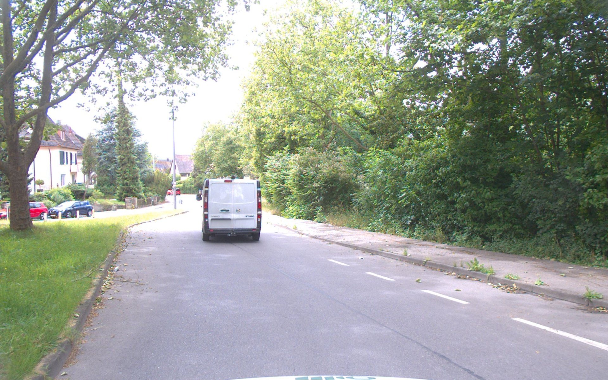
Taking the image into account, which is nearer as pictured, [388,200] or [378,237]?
[378,237]

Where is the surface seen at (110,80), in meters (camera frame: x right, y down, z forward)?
(-7.57, -3.85, 19.44)

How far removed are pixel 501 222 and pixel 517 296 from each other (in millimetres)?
5451

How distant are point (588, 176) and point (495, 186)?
11.7 ft

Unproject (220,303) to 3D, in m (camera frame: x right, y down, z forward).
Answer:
(-1.25, 1.57, 7.23)

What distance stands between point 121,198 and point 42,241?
5682 centimetres

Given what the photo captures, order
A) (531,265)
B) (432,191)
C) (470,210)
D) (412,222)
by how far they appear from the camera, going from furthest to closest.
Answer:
1. (412,222)
2. (432,191)
3. (470,210)
4. (531,265)

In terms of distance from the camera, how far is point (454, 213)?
46.7 feet

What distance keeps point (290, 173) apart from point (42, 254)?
1743 centimetres

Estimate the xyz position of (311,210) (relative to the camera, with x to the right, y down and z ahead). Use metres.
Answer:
(0.12, 1.15, 25.95)

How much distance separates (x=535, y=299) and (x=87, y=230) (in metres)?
15.8

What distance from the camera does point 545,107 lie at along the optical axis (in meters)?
11.6

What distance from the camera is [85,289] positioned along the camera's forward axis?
266 inches

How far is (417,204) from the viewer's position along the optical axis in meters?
16.5

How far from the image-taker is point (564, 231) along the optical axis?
11.0m

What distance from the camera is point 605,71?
33.9 feet

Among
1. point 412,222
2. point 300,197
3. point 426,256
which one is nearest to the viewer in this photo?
point 426,256

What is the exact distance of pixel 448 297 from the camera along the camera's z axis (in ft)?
24.7

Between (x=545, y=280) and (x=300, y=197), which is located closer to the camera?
(x=545, y=280)

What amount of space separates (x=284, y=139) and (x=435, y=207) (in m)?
22.5

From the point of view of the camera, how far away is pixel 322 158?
86.8ft

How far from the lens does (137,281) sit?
890 cm

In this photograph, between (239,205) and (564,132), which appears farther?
(239,205)
